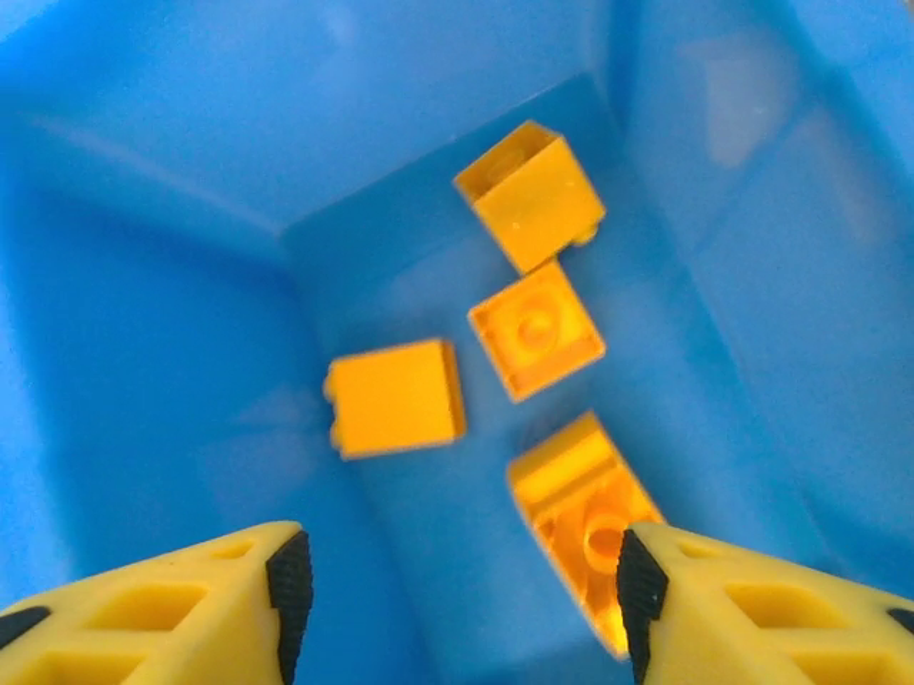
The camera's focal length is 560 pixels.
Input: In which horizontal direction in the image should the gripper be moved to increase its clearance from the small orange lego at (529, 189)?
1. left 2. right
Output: 1. left
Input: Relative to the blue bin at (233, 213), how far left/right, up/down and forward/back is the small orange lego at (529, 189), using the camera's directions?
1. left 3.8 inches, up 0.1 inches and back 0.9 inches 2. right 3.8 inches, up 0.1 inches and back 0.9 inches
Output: 2. right 3.8 inches, up 0.1 inches and back 0.9 inches
